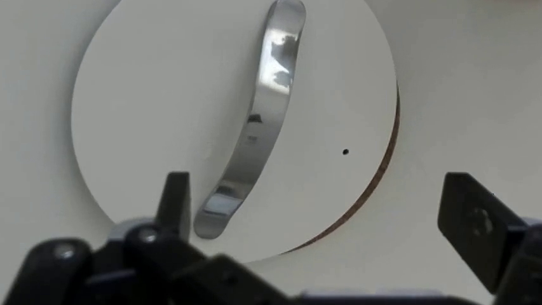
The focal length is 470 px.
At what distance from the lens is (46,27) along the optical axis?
244 mm

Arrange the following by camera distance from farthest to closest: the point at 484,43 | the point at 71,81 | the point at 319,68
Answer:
1. the point at 484,43
2. the point at 319,68
3. the point at 71,81

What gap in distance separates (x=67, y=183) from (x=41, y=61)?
0.258 ft

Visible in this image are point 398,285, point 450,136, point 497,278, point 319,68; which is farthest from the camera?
point 398,285

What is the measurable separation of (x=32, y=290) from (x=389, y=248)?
0.34 metres

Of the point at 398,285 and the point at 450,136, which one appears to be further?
the point at 398,285

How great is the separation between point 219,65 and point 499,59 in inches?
8.17

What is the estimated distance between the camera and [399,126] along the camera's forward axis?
346mm

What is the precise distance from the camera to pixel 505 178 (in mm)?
400

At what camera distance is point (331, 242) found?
0.37 m

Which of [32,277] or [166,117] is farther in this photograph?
[166,117]

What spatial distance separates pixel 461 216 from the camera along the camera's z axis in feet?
0.50

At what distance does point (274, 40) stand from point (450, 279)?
0.941 feet

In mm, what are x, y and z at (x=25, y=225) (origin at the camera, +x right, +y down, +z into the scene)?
(-157, 47, 287)

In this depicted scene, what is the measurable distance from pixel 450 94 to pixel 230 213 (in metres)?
0.18

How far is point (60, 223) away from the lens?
294 mm

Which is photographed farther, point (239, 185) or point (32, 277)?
point (239, 185)

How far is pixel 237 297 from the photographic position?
87mm

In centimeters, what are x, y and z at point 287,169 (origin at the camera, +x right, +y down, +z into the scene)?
(1.0, 1.1, 31.4)

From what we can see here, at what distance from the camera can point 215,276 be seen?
0.09 metres

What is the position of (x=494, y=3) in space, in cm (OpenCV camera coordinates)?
(15.0, -10.1, 32.9)

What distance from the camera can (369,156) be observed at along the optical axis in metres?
0.33

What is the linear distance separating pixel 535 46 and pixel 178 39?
0.855 ft
